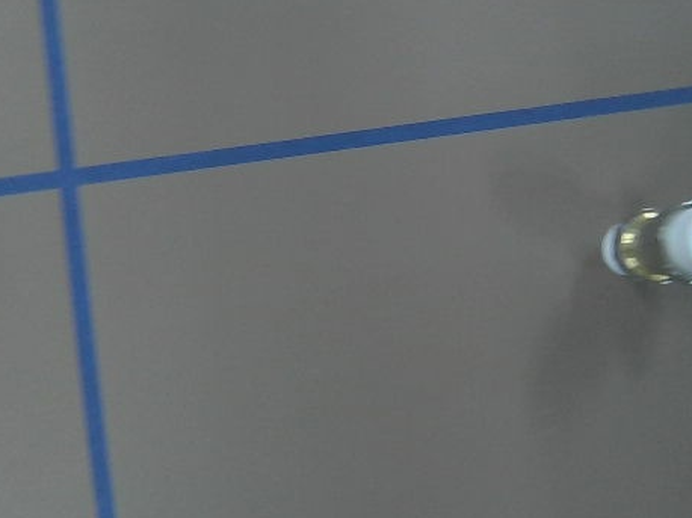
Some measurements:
**The point at (440, 434): more than 98cm from the lens or not?**
No.

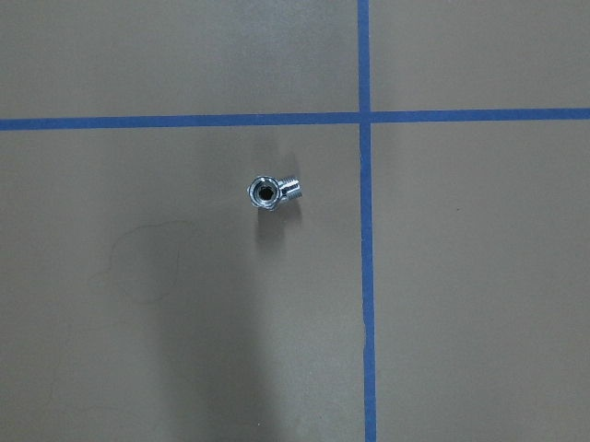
**The point at (525, 368): more than 20cm from the lens or not?**
Yes.

